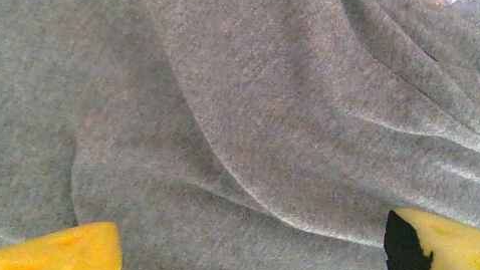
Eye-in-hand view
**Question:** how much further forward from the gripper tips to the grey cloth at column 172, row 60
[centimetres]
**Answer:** 7.7 cm

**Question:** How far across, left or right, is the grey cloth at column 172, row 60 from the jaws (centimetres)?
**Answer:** left 3.2 cm

